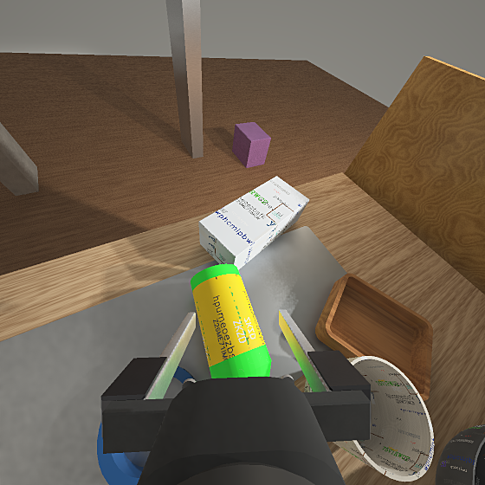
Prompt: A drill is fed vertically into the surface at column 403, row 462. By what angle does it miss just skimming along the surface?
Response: 1°

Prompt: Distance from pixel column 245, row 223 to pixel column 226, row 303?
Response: 130 mm

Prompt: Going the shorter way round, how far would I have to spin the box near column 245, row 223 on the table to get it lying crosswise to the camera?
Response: 45°

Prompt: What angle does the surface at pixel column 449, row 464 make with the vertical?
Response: 16°

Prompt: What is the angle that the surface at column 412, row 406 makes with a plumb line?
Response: 1°

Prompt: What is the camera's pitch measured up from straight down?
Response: 35°

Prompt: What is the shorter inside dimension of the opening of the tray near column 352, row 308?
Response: 103 mm

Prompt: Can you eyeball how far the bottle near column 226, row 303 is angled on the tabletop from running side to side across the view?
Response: 70°

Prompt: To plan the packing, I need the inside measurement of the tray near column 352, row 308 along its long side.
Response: 126 mm

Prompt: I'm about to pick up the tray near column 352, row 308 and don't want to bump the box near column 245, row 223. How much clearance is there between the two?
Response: 128 mm

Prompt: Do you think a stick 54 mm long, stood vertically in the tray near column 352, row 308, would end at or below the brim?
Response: nope

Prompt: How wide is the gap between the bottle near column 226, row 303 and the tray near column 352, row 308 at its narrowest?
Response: 88 mm

